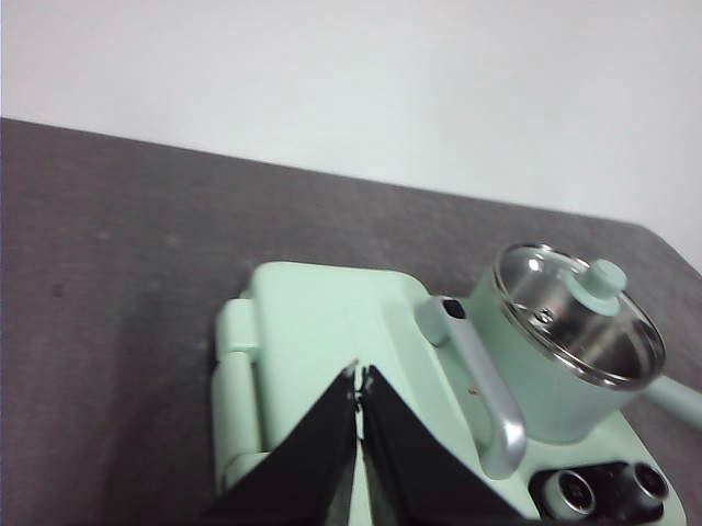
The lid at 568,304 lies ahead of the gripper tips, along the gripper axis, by 26.4 cm.
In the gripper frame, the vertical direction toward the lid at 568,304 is down.
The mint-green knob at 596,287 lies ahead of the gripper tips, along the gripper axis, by 26.3 cm.
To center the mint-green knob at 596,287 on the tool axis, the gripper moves 18.8 cm to the right and 8.7 cm down.
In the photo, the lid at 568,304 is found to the right of the gripper.
